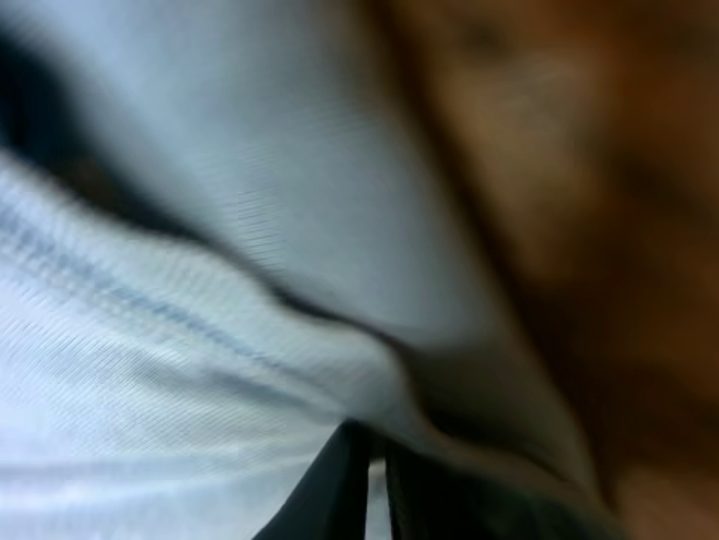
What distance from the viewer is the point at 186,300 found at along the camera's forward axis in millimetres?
99

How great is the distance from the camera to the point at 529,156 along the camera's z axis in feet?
0.235

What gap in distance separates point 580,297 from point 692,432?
2.8 cm

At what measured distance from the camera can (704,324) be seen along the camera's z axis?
0.068m

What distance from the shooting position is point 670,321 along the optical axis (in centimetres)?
7.0

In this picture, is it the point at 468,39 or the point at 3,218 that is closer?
the point at 468,39

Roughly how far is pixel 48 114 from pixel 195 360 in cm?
5.6

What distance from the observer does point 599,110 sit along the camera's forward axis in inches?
2.56

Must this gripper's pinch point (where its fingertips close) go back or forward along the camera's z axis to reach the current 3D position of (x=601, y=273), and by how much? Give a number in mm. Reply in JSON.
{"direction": "back", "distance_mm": 23}

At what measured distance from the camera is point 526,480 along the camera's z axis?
0.087 meters

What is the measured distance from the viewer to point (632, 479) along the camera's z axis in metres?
0.081

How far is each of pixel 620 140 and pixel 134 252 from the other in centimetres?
8.8

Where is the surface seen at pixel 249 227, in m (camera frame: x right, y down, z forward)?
(-0.020, -0.008, 0.088)

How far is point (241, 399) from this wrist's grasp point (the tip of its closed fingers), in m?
0.030

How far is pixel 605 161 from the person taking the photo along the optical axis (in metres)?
0.067

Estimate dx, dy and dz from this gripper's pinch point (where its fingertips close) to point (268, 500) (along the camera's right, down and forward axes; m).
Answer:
(-0.024, 0.018, 0.016)

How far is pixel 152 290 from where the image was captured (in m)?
0.100

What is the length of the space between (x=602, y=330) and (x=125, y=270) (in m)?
0.090

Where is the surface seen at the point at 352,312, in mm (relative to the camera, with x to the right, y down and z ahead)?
(-1, 8, 88)

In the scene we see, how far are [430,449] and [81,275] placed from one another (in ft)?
0.257

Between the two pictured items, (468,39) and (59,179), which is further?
(59,179)

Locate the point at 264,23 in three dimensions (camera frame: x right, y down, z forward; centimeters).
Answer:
(-1.4, -3.7, 7.3)

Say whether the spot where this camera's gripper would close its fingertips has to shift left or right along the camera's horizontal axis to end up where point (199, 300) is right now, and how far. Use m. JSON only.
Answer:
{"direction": "left", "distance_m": 0.035}

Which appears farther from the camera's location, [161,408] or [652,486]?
[161,408]

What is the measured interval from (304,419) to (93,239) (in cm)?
5.6
